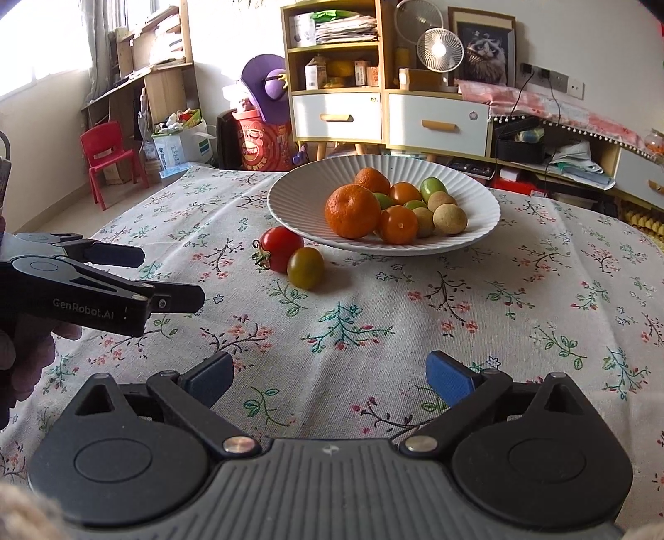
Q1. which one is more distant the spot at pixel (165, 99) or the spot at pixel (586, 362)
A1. spot at pixel (165, 99)

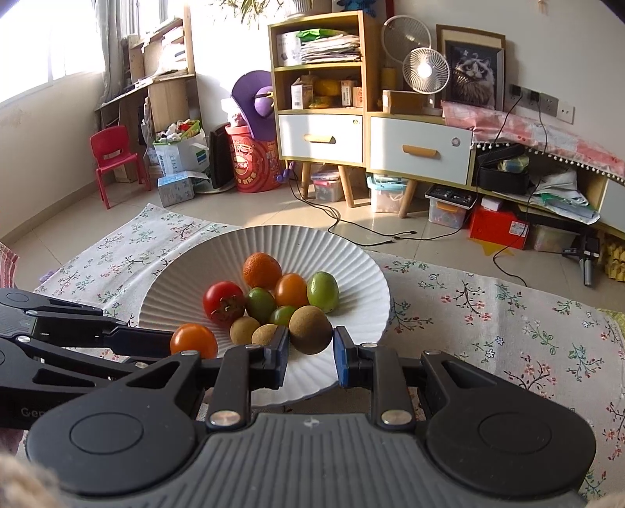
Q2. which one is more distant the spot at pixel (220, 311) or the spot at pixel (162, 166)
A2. spot at pixel (162, 166)

